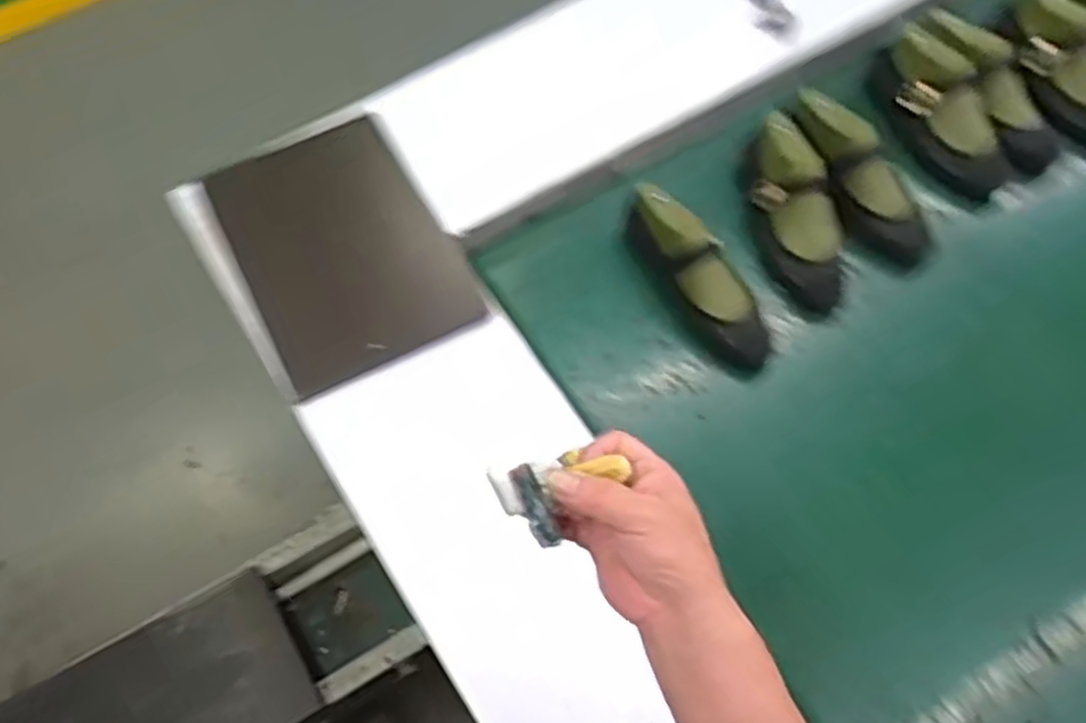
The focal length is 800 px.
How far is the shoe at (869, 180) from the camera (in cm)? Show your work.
Edge pixels: (811, 90), (911, 270)
Physical span across the line of sight ≈ 24.1 cm
Apparent span = √((911 − 811)² + (270 − 90)²) = 206 px
Distance = focal length × physical span / apparent span = 800 × 24.1 / 206 = 93.6 cm
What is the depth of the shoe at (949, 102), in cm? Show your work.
Edge pixels: (889, 43), (998, 189)
Physical span across the line of sight ≈ 22.0 cm
Apparent span = √((998 − 889)² + (189 − 43)²) = 182 px
Distance = focal length × physical span / apparent span = 800 × 22.0 / 182 = 96.7 cm
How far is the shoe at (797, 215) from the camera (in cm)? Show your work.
Edge pixels: (767, 116), (822, 318)
Physical span across the line of sight ≈ 24.4 cm
Apparent span = √((822 − 767)² + (318 − 116)²) = 209 px
Distance = focal length × physical span / apparent span = 800 × 24.4 / 209 = 93.4 cm
